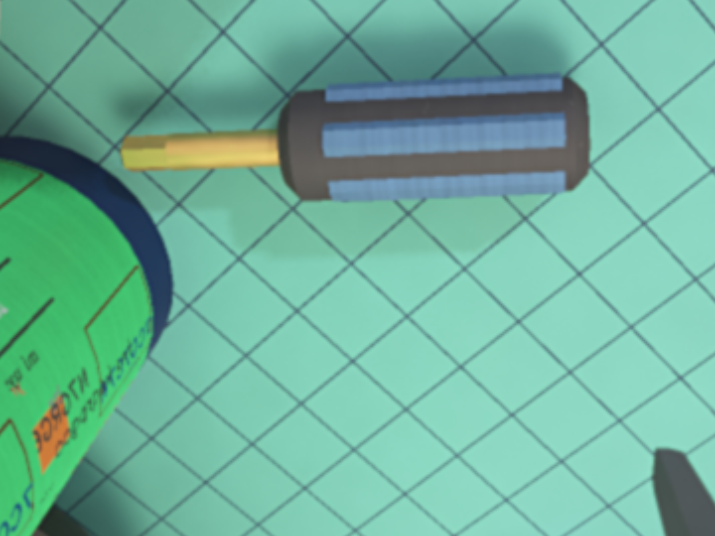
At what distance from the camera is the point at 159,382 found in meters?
0.235

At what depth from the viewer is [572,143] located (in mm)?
169

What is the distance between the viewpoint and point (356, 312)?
0.717 ft

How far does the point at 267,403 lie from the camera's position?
233 mm

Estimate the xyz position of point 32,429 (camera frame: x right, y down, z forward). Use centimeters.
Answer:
(-5.3, 2.7, 15.7)

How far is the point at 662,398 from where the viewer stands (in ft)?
0.713

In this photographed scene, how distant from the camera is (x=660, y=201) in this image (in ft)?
0.643

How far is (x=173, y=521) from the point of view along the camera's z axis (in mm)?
254

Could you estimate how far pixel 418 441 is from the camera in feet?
0.762
